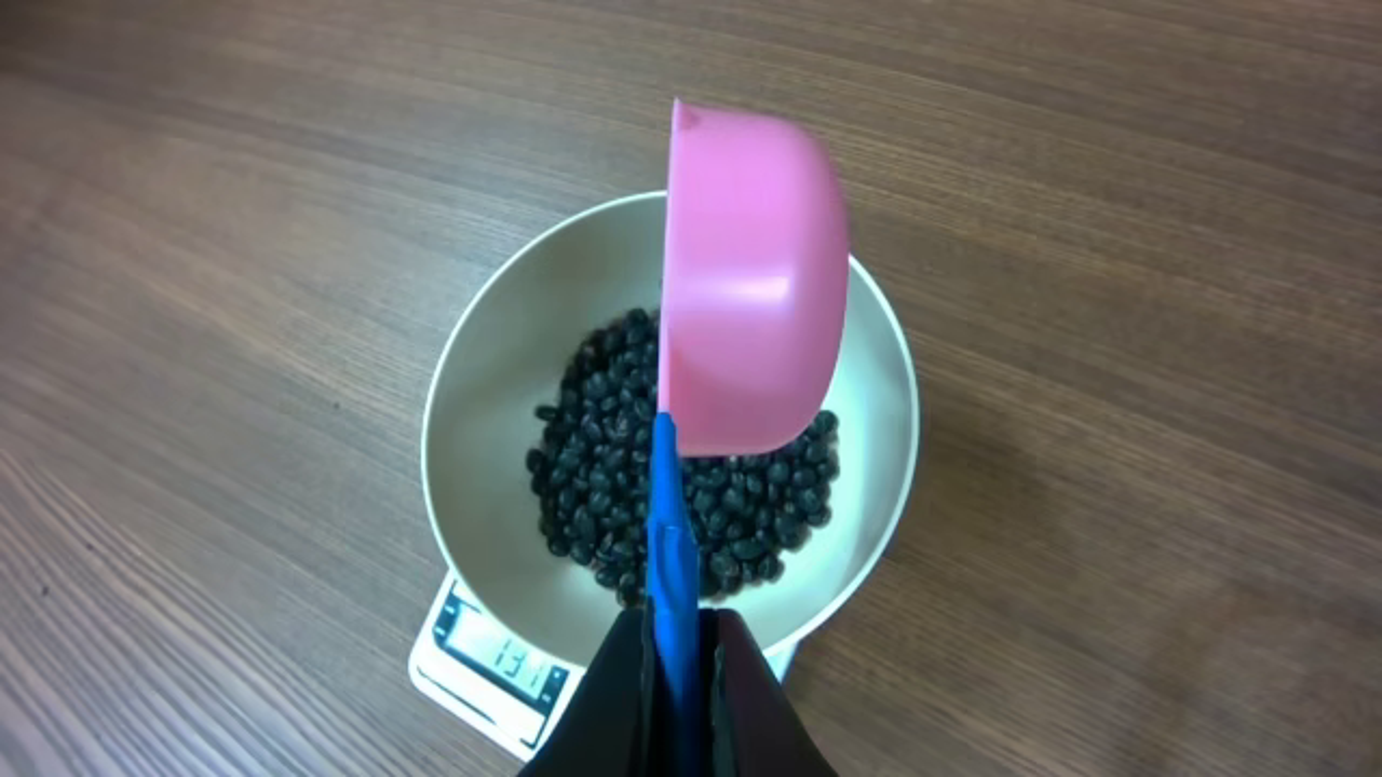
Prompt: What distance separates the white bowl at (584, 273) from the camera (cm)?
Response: About 27.6 centimeters

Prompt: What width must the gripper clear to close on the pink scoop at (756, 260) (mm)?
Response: About 32 millimeters

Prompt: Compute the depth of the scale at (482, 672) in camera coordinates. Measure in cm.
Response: About 30.3 centimeters

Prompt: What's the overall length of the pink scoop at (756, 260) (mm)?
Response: About 63 millimeters

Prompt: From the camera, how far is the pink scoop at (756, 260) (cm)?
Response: About 11.7 centimeters

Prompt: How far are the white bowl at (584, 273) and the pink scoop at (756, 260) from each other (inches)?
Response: About 6.7 inches

